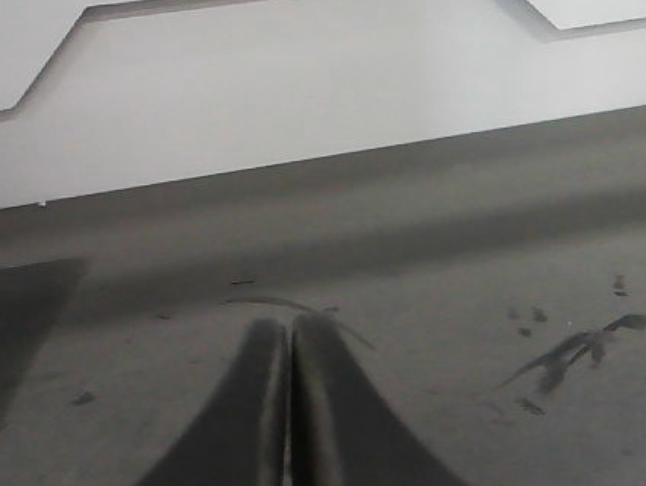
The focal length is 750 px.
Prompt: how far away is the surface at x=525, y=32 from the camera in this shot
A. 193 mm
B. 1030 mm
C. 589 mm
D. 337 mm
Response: B

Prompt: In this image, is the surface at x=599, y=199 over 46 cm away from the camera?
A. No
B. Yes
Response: B

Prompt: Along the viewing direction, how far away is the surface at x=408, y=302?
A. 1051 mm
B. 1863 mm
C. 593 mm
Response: C

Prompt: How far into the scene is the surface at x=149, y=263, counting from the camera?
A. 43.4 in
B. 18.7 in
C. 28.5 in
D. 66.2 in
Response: C

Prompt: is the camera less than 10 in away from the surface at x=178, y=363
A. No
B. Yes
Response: A

